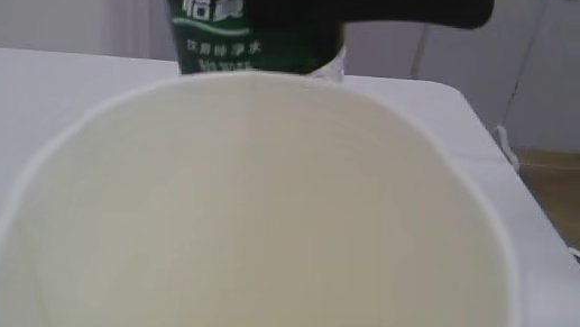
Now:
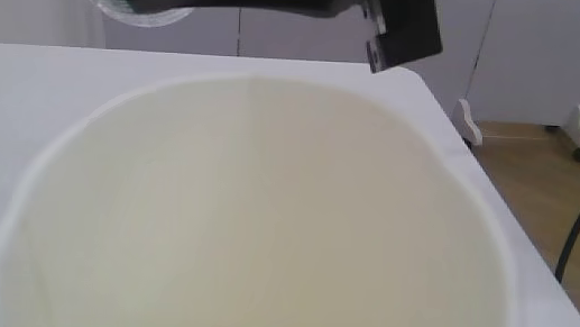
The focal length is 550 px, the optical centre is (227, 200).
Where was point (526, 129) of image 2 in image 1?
[565, 159]
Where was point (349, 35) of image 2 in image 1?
[387, 60]
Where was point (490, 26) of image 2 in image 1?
[530, 55]
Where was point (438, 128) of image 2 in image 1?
[477, 141]
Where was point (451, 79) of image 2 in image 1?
[489, 106]
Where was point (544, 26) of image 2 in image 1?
out of view
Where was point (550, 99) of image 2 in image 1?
out of view
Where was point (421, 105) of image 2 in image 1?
[461, 119]
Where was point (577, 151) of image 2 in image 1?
out of view
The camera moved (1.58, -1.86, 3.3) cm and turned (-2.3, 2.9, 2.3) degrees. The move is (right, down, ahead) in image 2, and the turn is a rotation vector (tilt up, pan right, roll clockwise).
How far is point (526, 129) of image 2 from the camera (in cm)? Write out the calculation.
In image 1: (565, 159)
Lens distortion: small
With the camera's turn undone = (565, 159) rotated by (2.3, -2.9, -2.3) degrees = (527, 126)
Shift in y = 126 - 129 = -3 px, too small to triangulate
Depth by eye ≈ 176.6 cm
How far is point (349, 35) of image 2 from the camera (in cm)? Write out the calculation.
In image 1: (387, 60)
Lens distortion: small
With the camera's turn undone = (387, 60) rotated by (2.3, -2.9, -2.3) degrees = (353, 32)
Shift in x = 353 - 349 = 4 px, too small to triangulate
Depth by eye ≈ 147.6 cm
